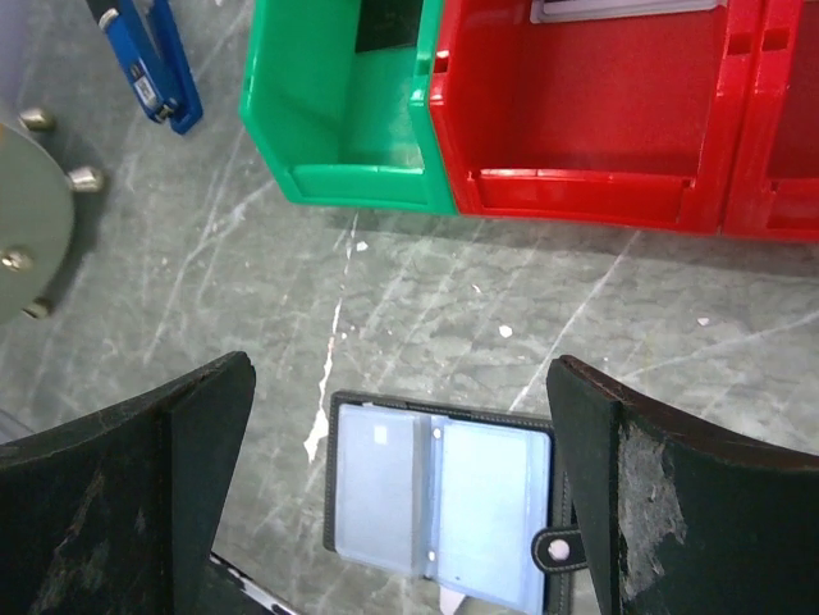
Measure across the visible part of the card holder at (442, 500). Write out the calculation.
Physical span ≈ 9.7 cm
Edge pixels: (429, 578), (450, 417)
Span in the image = √((450 - 429)² + (578 - 417)²) = 162 px
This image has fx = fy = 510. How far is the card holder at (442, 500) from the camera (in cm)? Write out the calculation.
Depth = focal length · physical span / span in the image = 510 · 9.7 / 162 = 30.5 cm
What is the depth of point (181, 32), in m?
0.432
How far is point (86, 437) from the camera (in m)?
0.086
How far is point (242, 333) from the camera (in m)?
0.381
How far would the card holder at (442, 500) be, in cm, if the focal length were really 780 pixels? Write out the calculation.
Depth = focal length · physical span / span in the image = 780 · 9.7 / 162 = 46.7 cm
